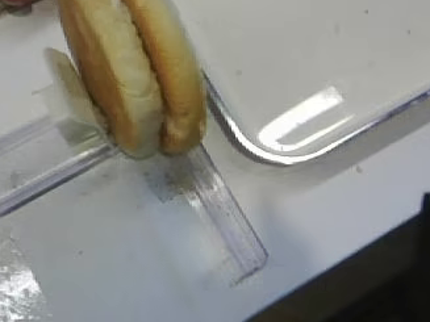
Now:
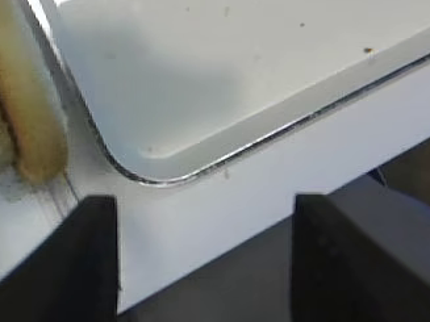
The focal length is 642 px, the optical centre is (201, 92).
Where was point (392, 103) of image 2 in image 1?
out of view
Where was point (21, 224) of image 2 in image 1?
[174, 220]
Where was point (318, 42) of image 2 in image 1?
[428, 45]
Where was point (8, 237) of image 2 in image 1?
[164, 232]
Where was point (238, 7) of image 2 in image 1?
[346, 24]
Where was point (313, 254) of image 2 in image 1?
on the gripper
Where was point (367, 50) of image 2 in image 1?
out of view
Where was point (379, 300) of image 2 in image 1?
on the gripper
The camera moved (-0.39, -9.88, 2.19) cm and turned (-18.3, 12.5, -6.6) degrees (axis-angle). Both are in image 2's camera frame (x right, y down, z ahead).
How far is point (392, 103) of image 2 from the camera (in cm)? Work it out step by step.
Match in image 1: out of view, so can't triangulate
Depth by eye ~ 32.0 cm
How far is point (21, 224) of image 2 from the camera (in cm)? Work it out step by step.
Match in image 1: (174, 220)
Lens distortion: small
Without the rotation = (174, 220) rotated by (18.3, -12.5, 6.6) degrees = (27, 1)
Shift in y = 1 - 224 = -223 px
Pixels from centre = 1 - 92 = -91 px
Depth = (focal length * move down - pixels from centre * move ahead) / shift = (642 * (-9.88) - (-91) * 2.19) / (-223) = (-6342.96 - (-199.29)) / (-223) = -6143.67 / (-223) = 27.6 cm
